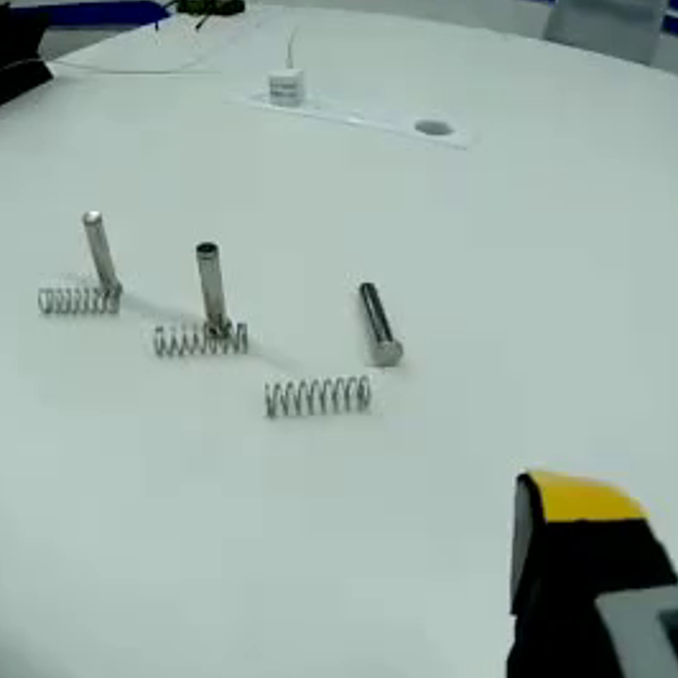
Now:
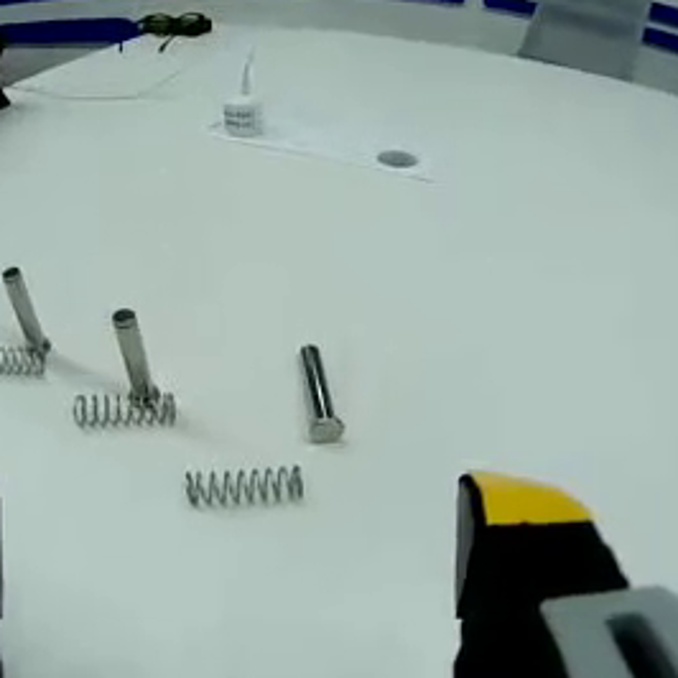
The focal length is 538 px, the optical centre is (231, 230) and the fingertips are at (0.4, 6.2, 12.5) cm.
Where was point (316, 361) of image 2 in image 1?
[373, 296]
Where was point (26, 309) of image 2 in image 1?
[104, 253]
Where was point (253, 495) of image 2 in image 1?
[326, 404]
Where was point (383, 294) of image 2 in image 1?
[429, 243]
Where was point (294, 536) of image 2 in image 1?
[364, 443]
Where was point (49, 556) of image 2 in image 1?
[133, 472]
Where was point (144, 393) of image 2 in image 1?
[218, 324]
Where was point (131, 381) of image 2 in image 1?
[207, 312]
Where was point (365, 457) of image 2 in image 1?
[424, 381]
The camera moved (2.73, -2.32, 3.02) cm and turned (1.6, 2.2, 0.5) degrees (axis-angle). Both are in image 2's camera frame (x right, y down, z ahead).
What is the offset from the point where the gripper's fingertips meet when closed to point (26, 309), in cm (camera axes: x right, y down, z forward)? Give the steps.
Match in image 1: (104, 253)
Lens distortion: too large to triangulate
Depth by eye ≈ 28.8 cm
Right of the camera ≈ -11.6 cm
Down from the camera ≈ 4.5 cm
Offset = (right, down, depth) - fingertips = (-11.6, 4.5, 28.8) - (0.4, 6.2, 12.5) = (-12.0, -1.7, 16.3) cm
Is that point where the fingertips would close? no
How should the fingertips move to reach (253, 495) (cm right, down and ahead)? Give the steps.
Match in image 1: (326, 404)
Lens distortion: too large to triangulate
Depth by eye ≈ 21.8 cm
Right of the camera ≈ 1.0 cm
Down from the camera ≈ 11.8 cm
Offset = (right, down, depth) - fingertips = (1.0, 11.8, 21.8) - (0.4, 6.2, 12.5) = (0.6, 5.6, 9.3) cm
Is that point where the fingertips would close? no
